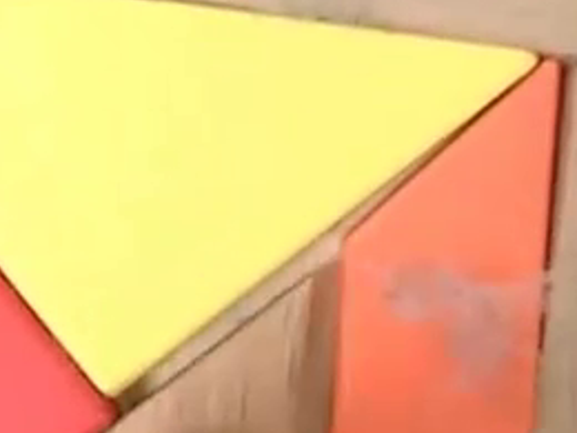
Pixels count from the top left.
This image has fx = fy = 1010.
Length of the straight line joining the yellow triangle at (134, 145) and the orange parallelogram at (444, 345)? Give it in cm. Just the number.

4.7

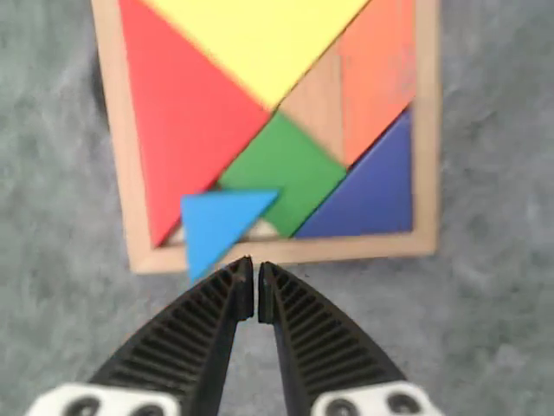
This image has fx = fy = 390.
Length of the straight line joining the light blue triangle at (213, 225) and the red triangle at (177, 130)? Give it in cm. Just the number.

3.9

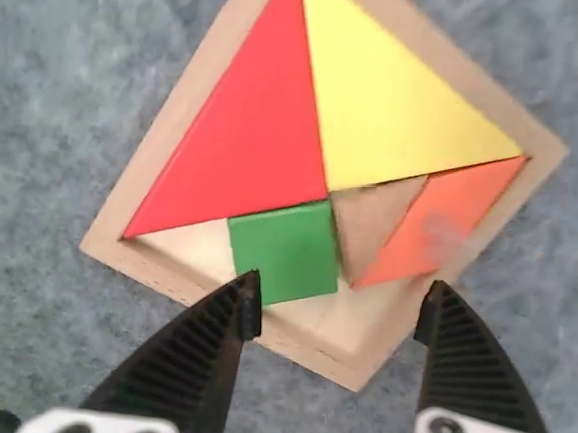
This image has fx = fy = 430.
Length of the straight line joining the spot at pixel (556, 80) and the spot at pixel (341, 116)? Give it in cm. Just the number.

8.6

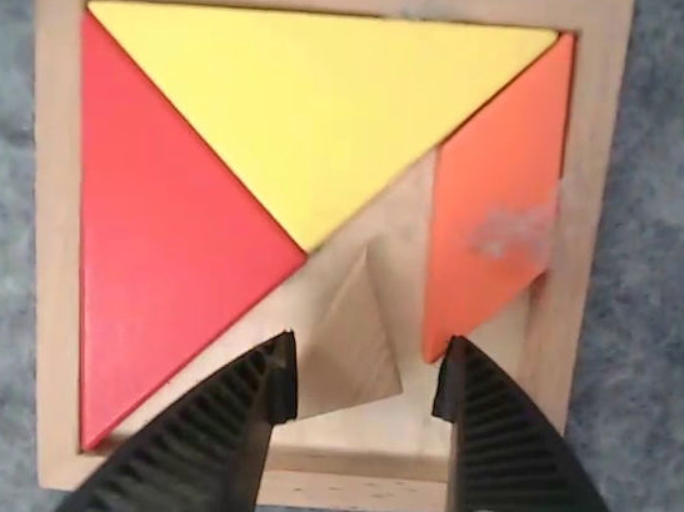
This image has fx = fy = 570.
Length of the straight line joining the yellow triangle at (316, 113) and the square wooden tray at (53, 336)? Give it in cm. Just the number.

7.8

